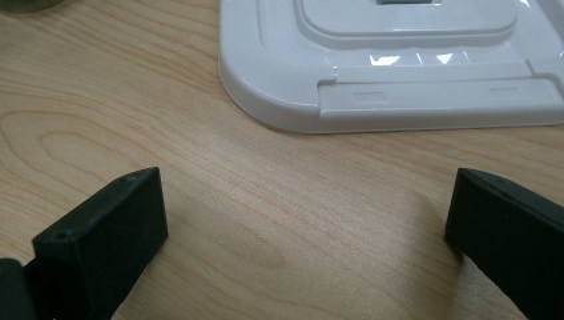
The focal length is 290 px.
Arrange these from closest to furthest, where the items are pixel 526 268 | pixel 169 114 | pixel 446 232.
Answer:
pixel 526 268
pixel 446 232
pixel 169 114

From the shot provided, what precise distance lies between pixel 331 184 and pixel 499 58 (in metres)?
0.10

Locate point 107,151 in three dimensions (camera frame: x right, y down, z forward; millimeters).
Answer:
(-66, -3, 109)

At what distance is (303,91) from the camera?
0.350 ft

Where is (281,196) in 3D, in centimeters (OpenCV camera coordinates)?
(0.0, 1.3, 10.1)

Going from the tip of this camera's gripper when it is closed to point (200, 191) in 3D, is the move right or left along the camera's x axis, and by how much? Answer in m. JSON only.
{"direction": "left", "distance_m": 0.037}

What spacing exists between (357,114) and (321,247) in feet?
0.16

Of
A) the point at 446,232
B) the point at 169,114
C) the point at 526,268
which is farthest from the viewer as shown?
the point at 169,114

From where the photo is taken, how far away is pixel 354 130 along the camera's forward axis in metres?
0.11

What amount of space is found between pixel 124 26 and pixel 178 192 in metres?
0.10

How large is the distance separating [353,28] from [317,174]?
6.6 centimetres

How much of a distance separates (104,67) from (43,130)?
3.6cm

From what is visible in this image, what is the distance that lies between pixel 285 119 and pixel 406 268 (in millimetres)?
65

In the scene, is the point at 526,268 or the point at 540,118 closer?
the point at 526,268

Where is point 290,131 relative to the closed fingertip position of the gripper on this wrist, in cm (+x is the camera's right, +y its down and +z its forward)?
(-0.5, -1.8, 0.0)

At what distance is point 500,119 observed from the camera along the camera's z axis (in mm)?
111

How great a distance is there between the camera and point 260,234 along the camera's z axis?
9.5cm

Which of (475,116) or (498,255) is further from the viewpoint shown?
(475,116)

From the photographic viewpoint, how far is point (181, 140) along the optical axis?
0.11m

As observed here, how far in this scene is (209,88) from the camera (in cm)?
12.3

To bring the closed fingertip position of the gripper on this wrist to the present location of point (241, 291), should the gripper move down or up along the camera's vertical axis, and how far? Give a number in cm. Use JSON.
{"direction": "down", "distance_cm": 3.3}

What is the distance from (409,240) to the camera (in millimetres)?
94

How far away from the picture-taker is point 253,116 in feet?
0.38

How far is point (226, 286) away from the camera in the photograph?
3.46 inches

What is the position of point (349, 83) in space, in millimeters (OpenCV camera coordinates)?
(26, -29, 110)

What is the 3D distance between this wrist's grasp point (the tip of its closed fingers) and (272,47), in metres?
0.06
